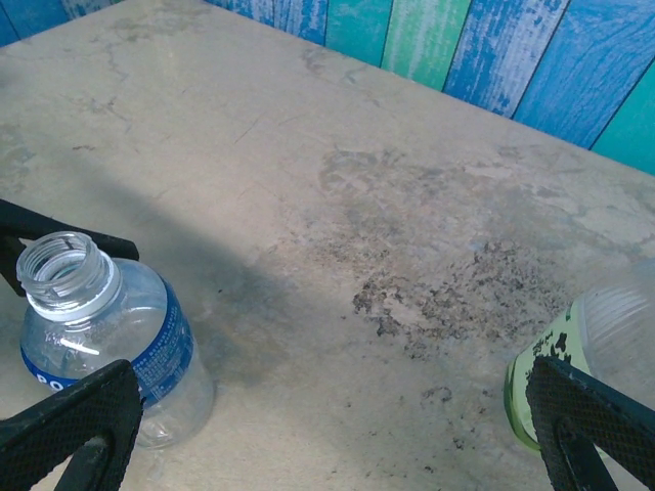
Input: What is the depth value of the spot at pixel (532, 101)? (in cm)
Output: about 47.0 centimetres
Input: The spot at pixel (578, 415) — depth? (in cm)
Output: about 7.6 centimetres
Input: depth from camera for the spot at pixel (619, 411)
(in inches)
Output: about 2.6 inches
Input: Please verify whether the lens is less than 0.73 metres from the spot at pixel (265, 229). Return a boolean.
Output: true
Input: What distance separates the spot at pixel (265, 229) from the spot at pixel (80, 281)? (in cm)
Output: about 21.7 centimetres
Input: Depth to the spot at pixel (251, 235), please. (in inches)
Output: about 13.9 inches
